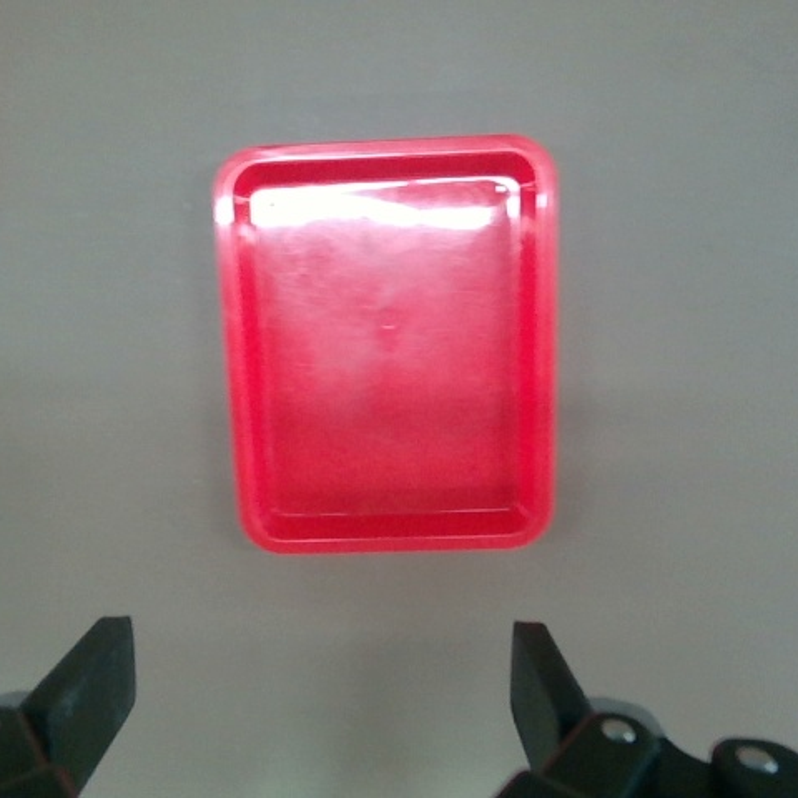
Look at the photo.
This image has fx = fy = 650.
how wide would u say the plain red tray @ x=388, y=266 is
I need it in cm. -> 26.3 cm
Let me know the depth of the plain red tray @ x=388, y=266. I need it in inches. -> 21.1 in
